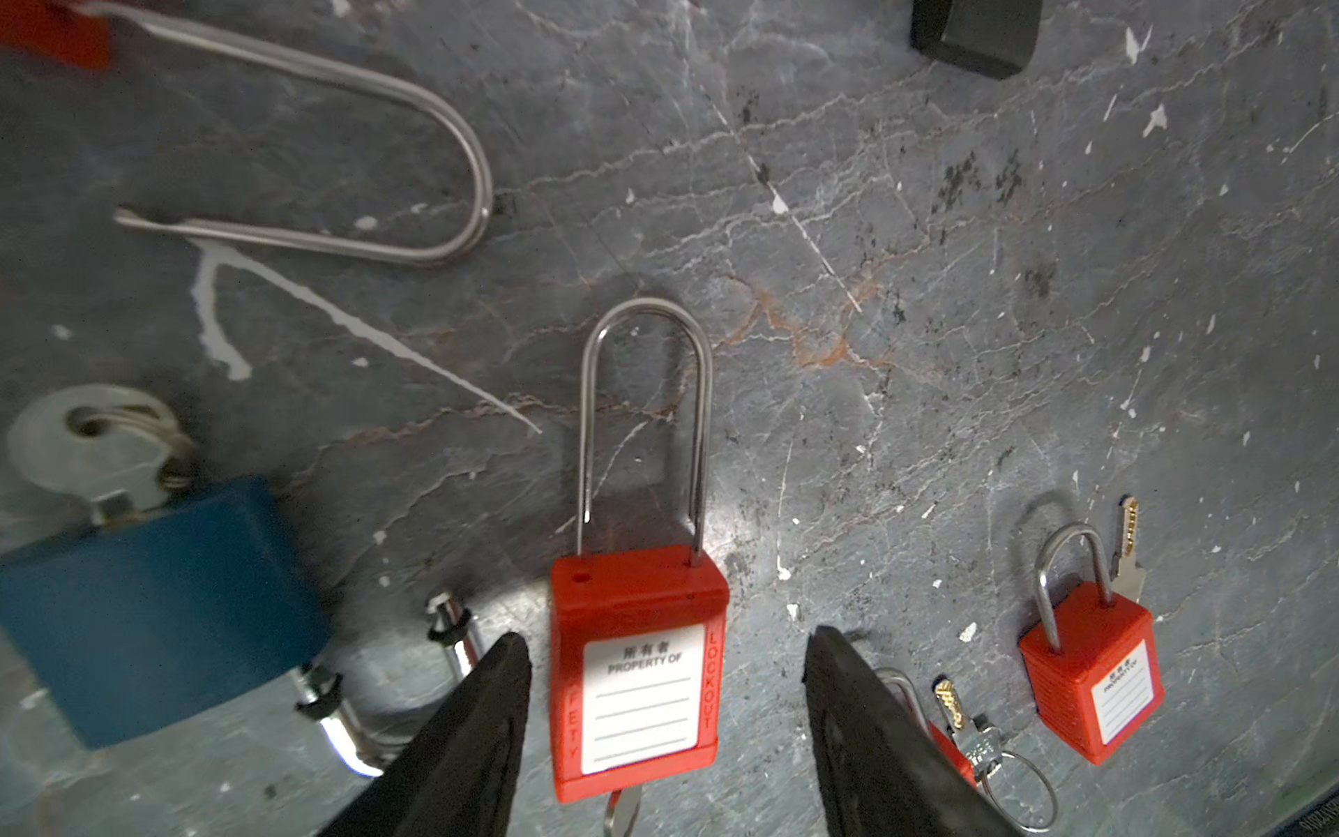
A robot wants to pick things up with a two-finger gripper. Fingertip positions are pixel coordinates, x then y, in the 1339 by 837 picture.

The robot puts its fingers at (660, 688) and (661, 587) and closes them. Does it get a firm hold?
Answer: No

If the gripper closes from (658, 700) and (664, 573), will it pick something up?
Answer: No

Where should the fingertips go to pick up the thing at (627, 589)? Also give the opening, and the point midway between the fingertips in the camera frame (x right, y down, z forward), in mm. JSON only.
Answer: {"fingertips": [[501, 661], [736, 625]], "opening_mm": 60, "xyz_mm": [-10, 58, 118]}

